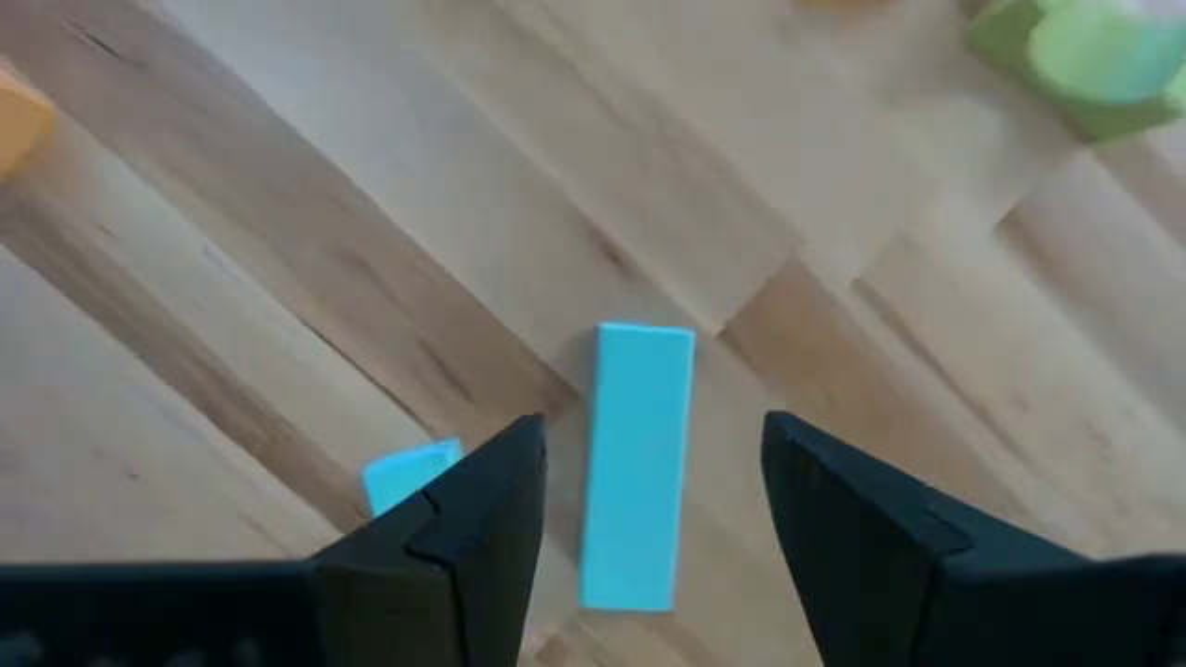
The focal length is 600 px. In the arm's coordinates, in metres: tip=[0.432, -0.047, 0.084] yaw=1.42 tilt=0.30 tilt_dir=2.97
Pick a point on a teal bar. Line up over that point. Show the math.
Teal bar: at (634, 465)
Where the gripper would land: (636, 379)
Offset right in the picture ~ -0.001 m
Offset up in the picture ~ -0.028 m
Picture right, in the arm's axes = (cos(yaw), sin(yaw)) = (cos(1.42), sin(1.42)) = (0.150, 0.989)
Picture up, in the arm's axes = (-sin(yaw), cos(yaw)) = (-0.989, 0.150)
Move = offset right * picture right + offset up * picture up = -0.001 * (0.150, 0.989) + (-0.028) * (-0.989, 0.150) = (0.028, -0.005) m
New position = tip + move = (0.432, -0.047) + (0.028, -0.005) = (0.460, -0.052) m
Distance to move = sqrt(0.028**2 + (-0.005)**2) = 0.028 m
Lined up before the move (within 0.02 m)? 0.028 >= 0.02, so no
